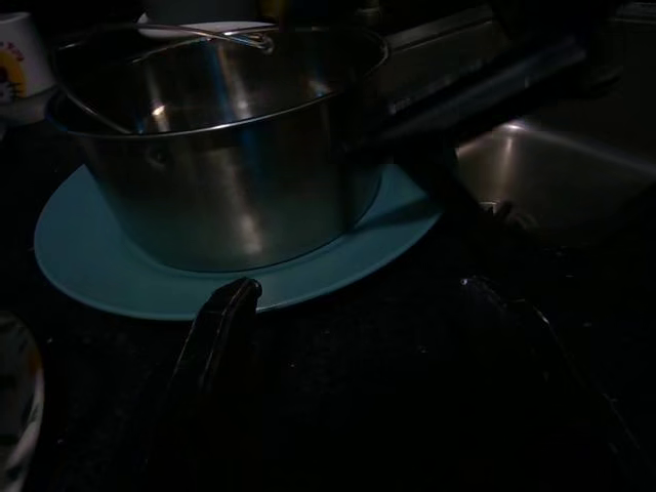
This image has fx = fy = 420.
<question>Who's farther from the camera here, the spot at (128, 75) or the spot at (161, 190)?</question>
<answer>spot at (128, 75)</answer>
<question>Estimate the real-world distance between the spot at (43, 374) and the spot at (426, 117). Use millimetres. Number only.</question>
<answer>167</answer>
<question>From the camera, how far is the spot at (224, 206)? Use millimetres. Number only.</question>
<answer>166</answer>
<question>How far is the spot at (43, 374) from where the picture was taken? Use millimetres. Number only.</question>
<answer>152</answer>
<question>Estimate the extra distance from the camera to the spot at (32, 240) compared with the spot at (426, 117). Use millimetres. Number only.</question>
<answer>86</answer>
<question>Could you tell me how far apart the spot at (32, 240) and the spot at (224, 206) really are? Use millimetres. Number only.</question>
<answer>137</answer>
<question>Please give distance of the spot at (128, 75) from the spot at (161, 190). Use millimetres. Number only.</question>
<answer>109</answer>
